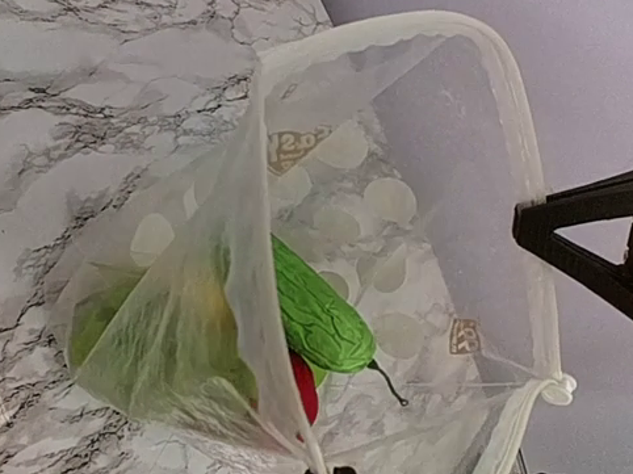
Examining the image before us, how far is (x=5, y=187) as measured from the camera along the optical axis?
24.2cm

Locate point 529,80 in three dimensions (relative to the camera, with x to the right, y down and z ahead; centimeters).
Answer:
(26.6, -19.8, 48.9)

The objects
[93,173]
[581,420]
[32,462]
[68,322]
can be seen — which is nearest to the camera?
[32,462]

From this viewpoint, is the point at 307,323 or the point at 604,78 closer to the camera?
the point at 307,323

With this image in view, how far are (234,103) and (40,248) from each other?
0.234m

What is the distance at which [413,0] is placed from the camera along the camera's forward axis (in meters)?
0.553

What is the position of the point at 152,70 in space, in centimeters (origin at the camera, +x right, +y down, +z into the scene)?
(-14.4, -14.7, 35.4)

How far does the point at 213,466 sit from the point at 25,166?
0.249m

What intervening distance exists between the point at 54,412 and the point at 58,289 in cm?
7.8

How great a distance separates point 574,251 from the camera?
0.526ft

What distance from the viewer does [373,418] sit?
0.409m

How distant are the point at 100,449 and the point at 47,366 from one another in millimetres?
61

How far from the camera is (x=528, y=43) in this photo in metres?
0.478

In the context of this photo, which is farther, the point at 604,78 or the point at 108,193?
the point at 604,78

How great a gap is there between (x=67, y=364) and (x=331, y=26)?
1.795ft

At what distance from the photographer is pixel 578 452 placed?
0.553 m

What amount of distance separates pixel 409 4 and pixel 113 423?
0.601m

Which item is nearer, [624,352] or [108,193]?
[108,193]

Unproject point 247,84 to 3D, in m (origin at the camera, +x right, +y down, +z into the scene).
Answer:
(-0.071, -0.156, 0.433)

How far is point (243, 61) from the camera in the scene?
0.440m

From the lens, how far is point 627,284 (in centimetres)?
15.3

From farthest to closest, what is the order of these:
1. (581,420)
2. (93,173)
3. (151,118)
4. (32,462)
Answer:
(581,420), (151,118), (93,173), (32,462)

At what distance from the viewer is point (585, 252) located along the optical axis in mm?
163
